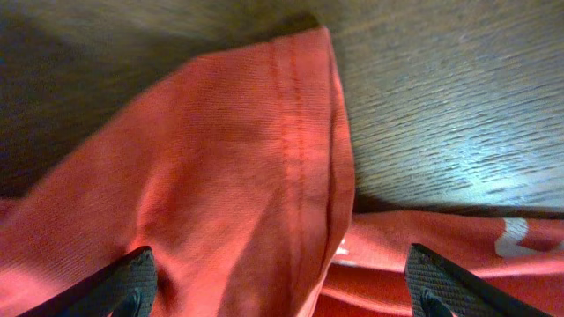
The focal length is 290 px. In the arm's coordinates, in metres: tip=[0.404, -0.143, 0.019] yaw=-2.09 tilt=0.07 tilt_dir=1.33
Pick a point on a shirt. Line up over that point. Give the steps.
Shirt: at (256, 176)
Going straight down, the gripper lands at: (282, 233)
Error right in the image ≈ -0.009 m
Error up in the image ≈ 0.022 m
Image right, in the arm's axes = (cos(yaw), sin(yaw)) = (cos(-2.09), sin(-2.09)) = (-0.496, -0.868)
Image up, in the arm's axes = (-sin(yaw), cos(yaw)) = (0.868, -0.496)
Move = error right * image right + error up * image up = -0.009 * (-0.496, -0.868) + 0.022 * (0.868, -0.496) = (0.024, -0.003) m
Target = tip + move = (0.404, -0.143) + (0.024, -0.003) = (0.428, -0.146) m
Length of the move = sqrt(0.024^2 + (-0.003)^2) = 0.024 m
Lined up already (within 0.02 m)? 0.024 >= 0.02, so no
